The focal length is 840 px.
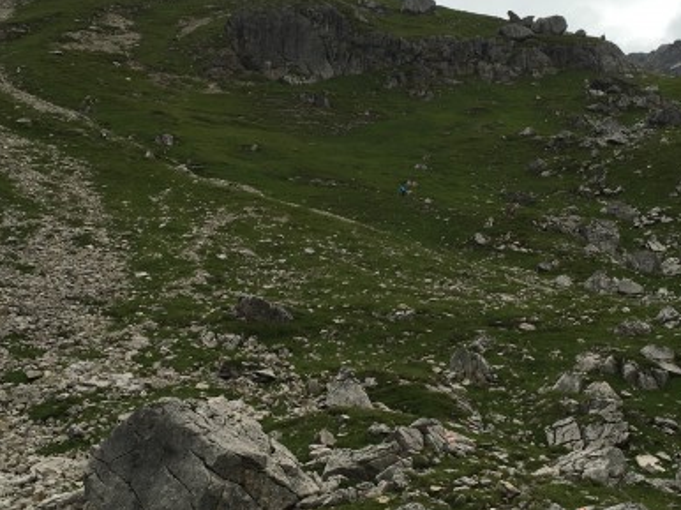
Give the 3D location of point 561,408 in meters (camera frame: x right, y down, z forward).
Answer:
(9.43, 6.57, 35.75)

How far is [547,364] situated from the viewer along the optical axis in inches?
1643

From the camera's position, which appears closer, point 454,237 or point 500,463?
point 500,463

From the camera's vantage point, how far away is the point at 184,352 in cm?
4183

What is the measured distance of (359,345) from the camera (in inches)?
1728

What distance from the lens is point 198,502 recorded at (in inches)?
945

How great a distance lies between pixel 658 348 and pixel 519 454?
46.3 feet

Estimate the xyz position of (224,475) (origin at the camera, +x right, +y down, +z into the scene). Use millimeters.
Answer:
(-3404, 6505, 24528)

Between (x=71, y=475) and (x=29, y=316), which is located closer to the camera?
(x=71, y=475)

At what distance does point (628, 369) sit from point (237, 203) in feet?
141

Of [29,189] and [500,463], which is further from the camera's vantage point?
[29,189]

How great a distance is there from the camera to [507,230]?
74.6 meters

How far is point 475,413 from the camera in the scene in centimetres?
3582

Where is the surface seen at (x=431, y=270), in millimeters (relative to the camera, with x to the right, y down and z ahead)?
(6598, 1223, 61516)

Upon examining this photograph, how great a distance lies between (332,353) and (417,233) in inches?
1359

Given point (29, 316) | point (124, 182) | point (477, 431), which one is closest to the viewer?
point (477, 431)

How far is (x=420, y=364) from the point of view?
41.2 m

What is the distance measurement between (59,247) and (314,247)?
18361 millimetres

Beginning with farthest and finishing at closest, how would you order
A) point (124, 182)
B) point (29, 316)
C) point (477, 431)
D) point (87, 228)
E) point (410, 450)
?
point (124, 182), point (87, 228), point (29, 316), point (477, 431), point (410, 450)

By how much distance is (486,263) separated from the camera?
222ft

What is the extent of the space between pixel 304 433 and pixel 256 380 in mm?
8630

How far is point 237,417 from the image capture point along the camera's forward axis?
2719 centimetres

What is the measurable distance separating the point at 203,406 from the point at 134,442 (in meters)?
2.37
